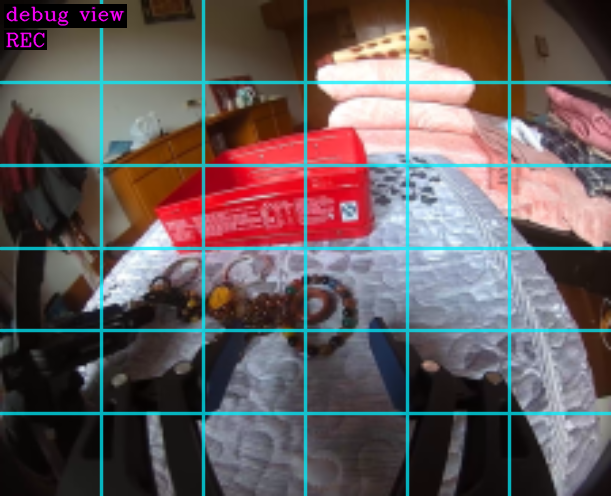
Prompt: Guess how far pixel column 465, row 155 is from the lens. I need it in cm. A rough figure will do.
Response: 57 cm

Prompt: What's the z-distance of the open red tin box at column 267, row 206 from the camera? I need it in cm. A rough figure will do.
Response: 22 cm

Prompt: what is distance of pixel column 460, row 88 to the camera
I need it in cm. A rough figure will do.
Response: 55 cm

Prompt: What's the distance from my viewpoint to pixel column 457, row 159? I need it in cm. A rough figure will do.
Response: 58 cm

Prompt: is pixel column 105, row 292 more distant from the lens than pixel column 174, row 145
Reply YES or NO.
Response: NO

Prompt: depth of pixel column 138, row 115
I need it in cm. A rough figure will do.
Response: 136 cm

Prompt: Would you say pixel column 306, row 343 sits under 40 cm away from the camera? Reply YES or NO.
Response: YES

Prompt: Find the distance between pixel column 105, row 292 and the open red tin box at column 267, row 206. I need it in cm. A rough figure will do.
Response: 28 cm

